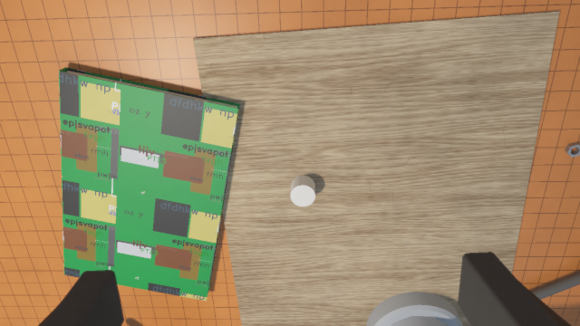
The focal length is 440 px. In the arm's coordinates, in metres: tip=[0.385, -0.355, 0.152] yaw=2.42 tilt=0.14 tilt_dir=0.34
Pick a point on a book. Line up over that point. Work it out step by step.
Book: at (142, 181)
Spot straight below the gripper: (301, 72)
Offset right in the picture ≈ -0.130 m
Offset up in the picture ≈ -0.082 m
Picture right, in the arm's axes = (cos(yaw), sin(yaw)) = (cos(2.42), sin(2.42)) = (-0.751, 0.661)
Picture up, in the arm's axes = (-sin(yaw), cos(yaw)) = (-0.661, -0.751)
Move = offset right * picture right + offset up * picture up = -0.130 * (-0.751, 0.661) + (-0.082) * (-0.661, -0.751) = (0.152, -0.024) m
Target = tip + move = (0.385, -0.355) + (0.152, -0.024) = (0.537, -0.379) m
Distance to move = sqrt(0.152^2 + (-0.024)^2) = 0.154 m
Lined up before the move (within 0.02 m)? 0.154 >= 0.02, so no
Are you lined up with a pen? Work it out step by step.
Pen: at (557, 286)
Spot straight below the gripper: (301, 72)
Offset right in the picture ≈ 0.224 m
Offset up in the picture ≈ -0.199 m
Picture right, in the arm's axes = (cos(yaw), sin(yaw)) = (cos(2.42), sin(2.42)) = (-0.751, 0.661)
Picture up, in the arm's axes = (-sin(yaw), cos(yaw)) = (-0.661, -0.751)
Move = offset right * picture right + offset up * picture up = 0.224 * (-0.751, 0.661) + (-0.199) * (-0.661, -0.751) = (-0.037, 0.298) m
Target = tip + move = (0.385, -0.355) + (-0.037, 0.298) = (0.348, -0.057) m
Distance to move = sqrt((-0.037)^2 + 0.298^2) = 0.300 m
Lined up (within 0.02 m)? 0.300 >= 0.02, so no
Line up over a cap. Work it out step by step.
Cap: at (303, 191)
Spot straight below the gripper: (301, 72)
Offset right in the picture ≈ 0.000 m
Offset up in the picture ≈ -0.091 m
Picture right, in the arm's axes = (cos(yaw), sin(yaw)) = (cos(2.42), sin(2.42)) = (-0.751, 0.661)
Picture up, in the arm's axes = (-sin(yaw), cos(yaw)) = (-0.661, -0.751)
Move = offset right * picture right + offset up * picture up = 0.000 * (-0.751, 0.661) + (-0.091) * (-0.661, -0.751) = (0.060, 0.068) m
Target = tip + move = (0.385, -0.355) + (0.060, 0.068) = (0.445, -0.287) m
Distance to move = sqrt(0.060^2 + 0.068^2) = 0.091 m
Lined up before the move (within 0.02 m)? 0.091 >= 0.02, so no
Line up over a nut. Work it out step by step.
Nut: at (575, 151)
Spot straight below the gripper: (301, 72)
Offset right in the picture ≈ 0.213 m
Offset up in the picture ≈ -0.070 m
Picture right, in the arm's axes = (cos(yaw), sin(yaw)) = (cos(2.42), sin(2.42)) = (-0.751, 0.661)
Picture up, in the arm's axes = (-sin(yaw), cos(yaw)) = (-0.661, -0.751)
Move = offset right * picture right + offset up * picture up = 0.213 * (-0.751, 0.661) + (-0.070) * (-0.661, -0.751) = (-0.114, 0.193) m
Target = tip + move = (0.385, -0.355) + (-0.114, 0.193) = (0.271, -0.162) m
Distance to move = sqrt((-0.114)^2 + 0.193^2) = 0.224 m
Lined up before the move (within 0.02 m)? 0.224 >= 0.02, so no
